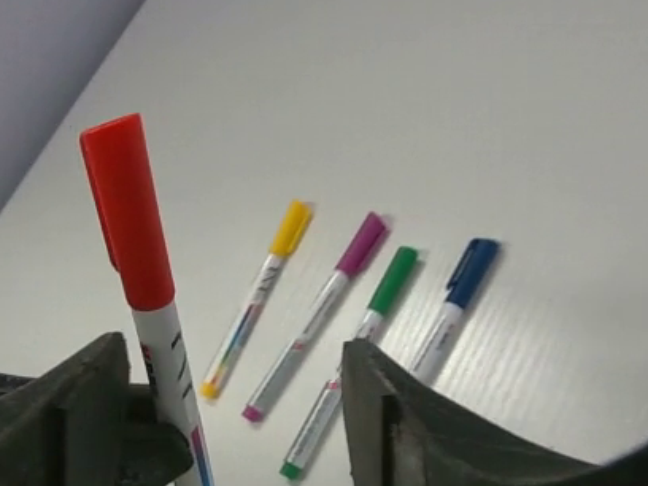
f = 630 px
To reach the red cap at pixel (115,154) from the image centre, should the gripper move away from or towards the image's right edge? away from
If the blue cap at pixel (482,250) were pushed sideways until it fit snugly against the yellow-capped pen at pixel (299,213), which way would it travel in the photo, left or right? left
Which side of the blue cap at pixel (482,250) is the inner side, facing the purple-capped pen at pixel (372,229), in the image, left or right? left
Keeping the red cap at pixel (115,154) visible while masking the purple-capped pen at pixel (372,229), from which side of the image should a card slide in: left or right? right
